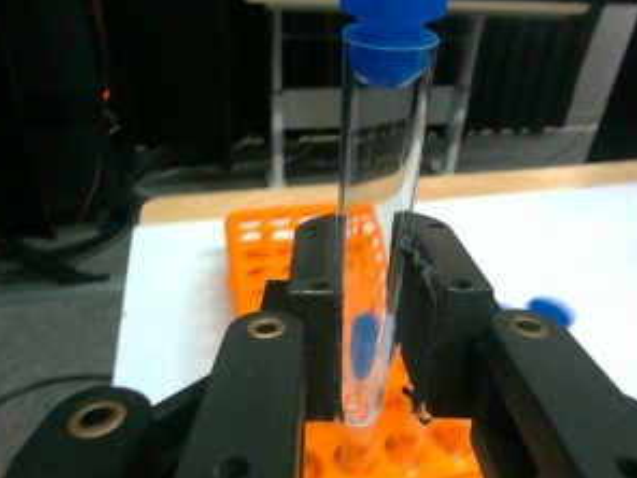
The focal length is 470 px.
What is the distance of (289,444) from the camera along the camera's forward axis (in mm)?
51

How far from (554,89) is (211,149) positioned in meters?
1.91

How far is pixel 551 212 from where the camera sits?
494 millimetres

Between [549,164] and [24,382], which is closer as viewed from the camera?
[24,382]

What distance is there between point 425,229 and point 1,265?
1.59 metres

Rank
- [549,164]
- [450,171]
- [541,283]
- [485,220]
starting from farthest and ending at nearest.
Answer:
[549,164], [450,171], [485,220], [541,283]

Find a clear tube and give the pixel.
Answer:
(384, 229)

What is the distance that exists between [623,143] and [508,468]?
5.491 ft

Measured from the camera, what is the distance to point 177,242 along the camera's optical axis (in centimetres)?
41.5

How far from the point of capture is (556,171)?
64.0 cm

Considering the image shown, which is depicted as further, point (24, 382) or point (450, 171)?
point (450, 171)

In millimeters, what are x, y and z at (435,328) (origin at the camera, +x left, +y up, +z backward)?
(-19, -15, -76)

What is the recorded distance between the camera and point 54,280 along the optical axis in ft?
4.44

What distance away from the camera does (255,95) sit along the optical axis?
194.8 centimetres

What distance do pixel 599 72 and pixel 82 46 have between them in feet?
8.55

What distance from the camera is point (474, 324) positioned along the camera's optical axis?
0.246 ft

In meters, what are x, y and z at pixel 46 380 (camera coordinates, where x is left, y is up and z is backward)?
(0.621, -0.322, -1.069)

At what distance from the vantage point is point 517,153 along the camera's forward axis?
236.4cm
